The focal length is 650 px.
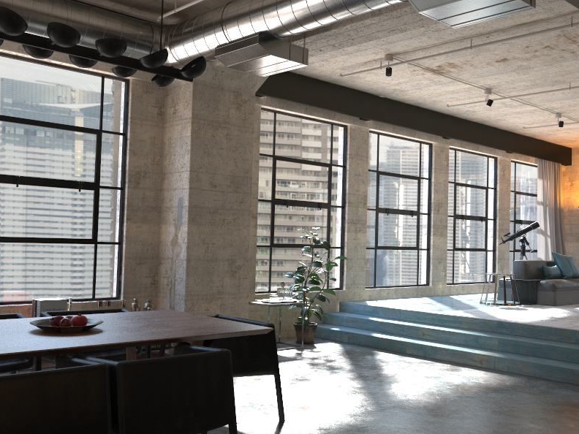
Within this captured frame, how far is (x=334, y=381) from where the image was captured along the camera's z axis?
6.28m

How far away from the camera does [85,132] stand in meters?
7.12

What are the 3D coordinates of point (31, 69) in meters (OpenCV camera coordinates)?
(-2.68, -1.53, 6.73)

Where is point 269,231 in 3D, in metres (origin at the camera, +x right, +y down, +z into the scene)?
(-0.28, 0.20, 8.93)

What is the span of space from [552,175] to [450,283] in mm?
4329

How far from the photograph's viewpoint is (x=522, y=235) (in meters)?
12.4

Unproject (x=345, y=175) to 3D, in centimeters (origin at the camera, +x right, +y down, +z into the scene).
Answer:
(86, -63, 995)

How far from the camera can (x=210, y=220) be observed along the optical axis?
7476mm

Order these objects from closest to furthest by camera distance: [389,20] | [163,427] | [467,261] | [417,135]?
[163,427] < [389,20] < [417,135] < [467,261]

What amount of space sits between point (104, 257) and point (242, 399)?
2674 mm

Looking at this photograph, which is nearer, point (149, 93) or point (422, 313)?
point (149, 93)

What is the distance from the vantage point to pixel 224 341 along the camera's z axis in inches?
177

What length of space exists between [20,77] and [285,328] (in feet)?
15.3

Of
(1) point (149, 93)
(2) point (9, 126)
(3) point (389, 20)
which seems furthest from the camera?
(1) point (149, 93)

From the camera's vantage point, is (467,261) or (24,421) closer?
(24,421)

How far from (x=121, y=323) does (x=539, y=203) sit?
11476 mm

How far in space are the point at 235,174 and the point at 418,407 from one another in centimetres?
357

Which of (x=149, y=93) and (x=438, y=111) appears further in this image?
(x=438, y=111)

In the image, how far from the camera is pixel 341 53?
26.0 feet

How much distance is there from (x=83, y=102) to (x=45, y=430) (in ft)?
16.1

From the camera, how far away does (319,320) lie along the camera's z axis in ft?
31.1

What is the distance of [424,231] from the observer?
1137 centimetres

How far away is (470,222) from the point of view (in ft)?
40.6
